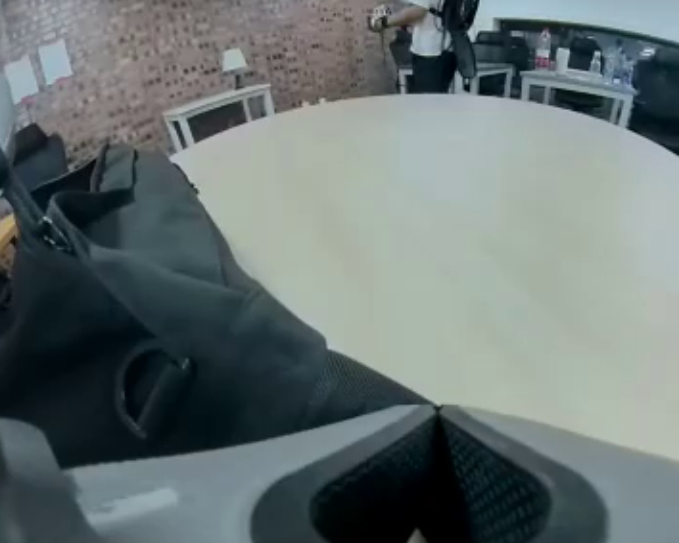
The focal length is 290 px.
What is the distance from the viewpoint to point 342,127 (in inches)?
21.39

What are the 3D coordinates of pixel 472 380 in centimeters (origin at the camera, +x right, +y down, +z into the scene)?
(6.0, 5.3, 12.1)

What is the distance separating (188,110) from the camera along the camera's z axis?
200.1 centimetres

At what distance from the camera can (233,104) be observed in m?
2.676

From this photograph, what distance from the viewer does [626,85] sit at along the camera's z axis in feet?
3.317

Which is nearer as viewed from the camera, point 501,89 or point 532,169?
point 532,169

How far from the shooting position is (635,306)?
11.2 cm

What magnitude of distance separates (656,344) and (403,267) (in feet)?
0.546

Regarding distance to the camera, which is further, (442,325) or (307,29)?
(307,29)

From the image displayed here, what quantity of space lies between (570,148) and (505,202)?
0.214 metres

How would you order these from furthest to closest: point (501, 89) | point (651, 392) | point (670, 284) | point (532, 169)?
point (501, 89) > point (532, 169) > point (670, 284) > point (651, 392)

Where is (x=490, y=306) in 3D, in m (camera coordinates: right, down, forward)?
(0.086, 0.021, 0.151)

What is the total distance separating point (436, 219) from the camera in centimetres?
23.5

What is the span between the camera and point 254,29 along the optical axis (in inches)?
97.08

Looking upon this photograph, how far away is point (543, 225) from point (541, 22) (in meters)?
4.326

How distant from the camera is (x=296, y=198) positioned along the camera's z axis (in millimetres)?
329

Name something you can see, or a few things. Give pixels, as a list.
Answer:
- bag (146, 307)

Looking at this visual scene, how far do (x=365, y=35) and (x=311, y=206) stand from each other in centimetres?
418.7
